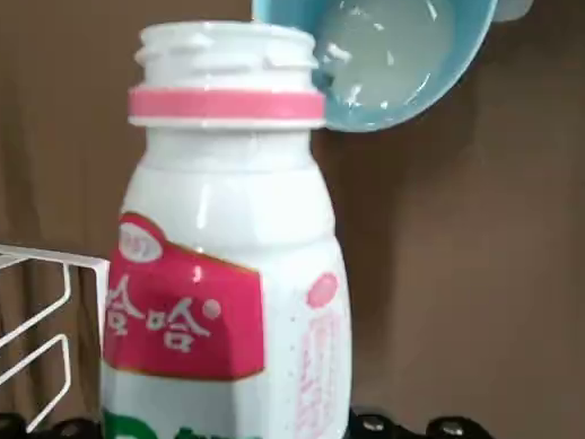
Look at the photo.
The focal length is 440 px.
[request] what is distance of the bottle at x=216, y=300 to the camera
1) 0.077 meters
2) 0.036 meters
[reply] 1) 0.077 meters
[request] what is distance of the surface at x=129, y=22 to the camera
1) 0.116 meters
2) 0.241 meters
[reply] 2) 0.241 meters
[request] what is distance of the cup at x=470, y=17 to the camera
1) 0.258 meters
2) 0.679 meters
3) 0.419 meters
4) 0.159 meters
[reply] 4) 0.159 meters
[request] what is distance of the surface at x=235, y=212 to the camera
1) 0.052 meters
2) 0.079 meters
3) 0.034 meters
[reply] 2) 0.079 meters
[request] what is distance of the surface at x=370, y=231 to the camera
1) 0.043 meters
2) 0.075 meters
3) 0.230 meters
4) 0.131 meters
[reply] 3) 0.230 meters
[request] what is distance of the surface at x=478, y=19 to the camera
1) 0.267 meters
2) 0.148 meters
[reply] 2) 0.148 meters
